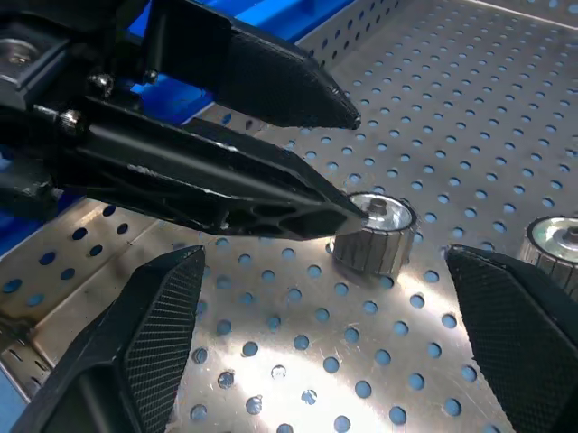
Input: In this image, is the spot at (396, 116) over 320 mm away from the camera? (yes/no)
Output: No
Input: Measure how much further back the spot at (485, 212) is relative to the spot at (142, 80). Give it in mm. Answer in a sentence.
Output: The depth gap between the spot at (142, 80) and the farther spot at (485, 212) is 76 mm.
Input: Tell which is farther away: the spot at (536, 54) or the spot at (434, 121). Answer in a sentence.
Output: Between the spot at (536, 54) and the spot at (434, 121), the one lying at greater depth is the spot at (536, 54).
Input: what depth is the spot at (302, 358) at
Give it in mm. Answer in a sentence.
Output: The camera is separated from the spot at (302, 358) by 156 mm.
